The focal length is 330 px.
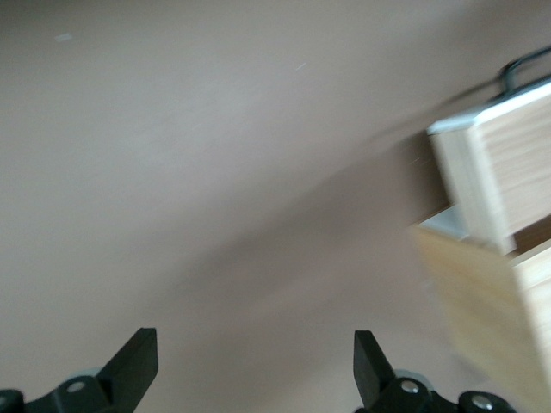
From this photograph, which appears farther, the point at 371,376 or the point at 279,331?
the point at 279,331

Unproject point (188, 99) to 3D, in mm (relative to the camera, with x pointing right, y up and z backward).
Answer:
(-123, 153, -459)

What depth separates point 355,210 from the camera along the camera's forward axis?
530mm

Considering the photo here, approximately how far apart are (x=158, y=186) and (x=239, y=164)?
118 millimetres

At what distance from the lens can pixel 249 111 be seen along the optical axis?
476mm

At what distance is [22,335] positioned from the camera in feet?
1.532

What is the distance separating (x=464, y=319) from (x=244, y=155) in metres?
0.428

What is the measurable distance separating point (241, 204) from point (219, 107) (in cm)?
14.2

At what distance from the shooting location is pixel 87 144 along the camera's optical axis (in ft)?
1.458

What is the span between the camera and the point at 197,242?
49.3cm

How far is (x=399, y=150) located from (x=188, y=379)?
0.490 m

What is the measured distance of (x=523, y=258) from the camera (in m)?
0.369

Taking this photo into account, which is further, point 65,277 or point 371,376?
point 65,277

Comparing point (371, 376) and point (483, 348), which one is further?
point (483, 348)

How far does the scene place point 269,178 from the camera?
497 millimetres

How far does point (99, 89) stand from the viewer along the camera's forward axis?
0.438 m

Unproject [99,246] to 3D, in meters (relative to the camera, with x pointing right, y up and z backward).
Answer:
(-0.252, -0.051, -0.468)
